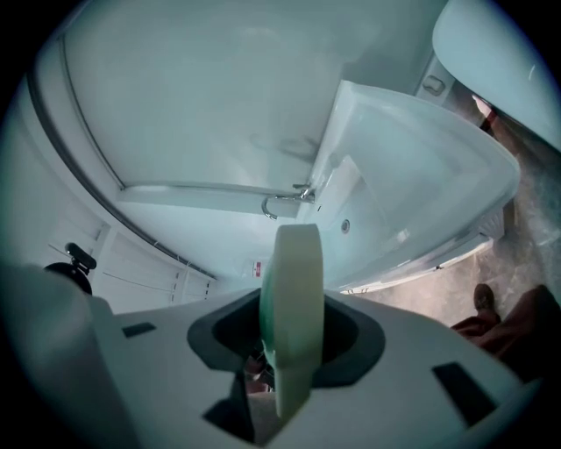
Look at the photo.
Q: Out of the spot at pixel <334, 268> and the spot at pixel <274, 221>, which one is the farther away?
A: The spot at pixel <274, 221>.
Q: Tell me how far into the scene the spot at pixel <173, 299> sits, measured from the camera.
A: About 211.6 cm.
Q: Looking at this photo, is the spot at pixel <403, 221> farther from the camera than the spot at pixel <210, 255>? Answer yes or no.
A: No.
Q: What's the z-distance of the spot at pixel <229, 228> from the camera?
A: About 111.0 cm.
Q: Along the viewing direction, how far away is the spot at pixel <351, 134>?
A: About 36.3 cm.
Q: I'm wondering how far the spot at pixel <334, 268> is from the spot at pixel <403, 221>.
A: About 52.0 cm.
